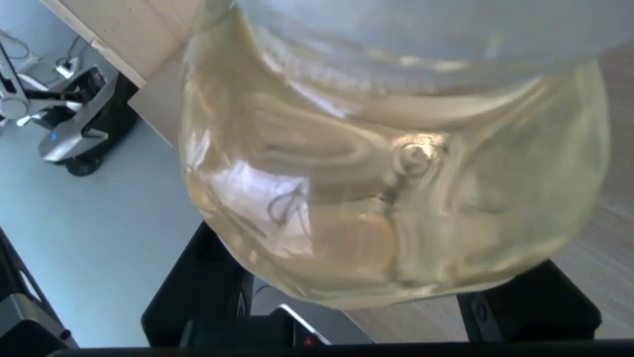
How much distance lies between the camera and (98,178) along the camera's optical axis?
1.70 meters

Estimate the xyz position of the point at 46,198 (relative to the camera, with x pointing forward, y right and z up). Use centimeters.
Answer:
(175.1, -146.9, -11.7)

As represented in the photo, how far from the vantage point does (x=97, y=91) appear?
161.8cm

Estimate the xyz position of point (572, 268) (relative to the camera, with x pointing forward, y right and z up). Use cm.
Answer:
(31.6, 25.3, -9.0)

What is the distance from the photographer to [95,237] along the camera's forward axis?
4.956 ft

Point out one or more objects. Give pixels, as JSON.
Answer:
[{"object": "bottle", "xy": [397, 178]}]

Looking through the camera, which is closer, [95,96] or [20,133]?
[95,96]

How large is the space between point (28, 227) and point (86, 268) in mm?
563

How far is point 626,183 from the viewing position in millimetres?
336

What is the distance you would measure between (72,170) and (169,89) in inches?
52.57

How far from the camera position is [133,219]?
4.888ft

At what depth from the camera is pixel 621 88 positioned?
0.39 m

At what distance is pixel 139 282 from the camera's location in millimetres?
1324

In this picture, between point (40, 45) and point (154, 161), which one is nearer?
point (154, 161)

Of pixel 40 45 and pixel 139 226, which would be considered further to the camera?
pixel 40 45

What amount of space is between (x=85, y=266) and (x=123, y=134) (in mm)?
672

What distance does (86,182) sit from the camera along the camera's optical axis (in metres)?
1.71

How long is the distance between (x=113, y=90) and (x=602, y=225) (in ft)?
6.02
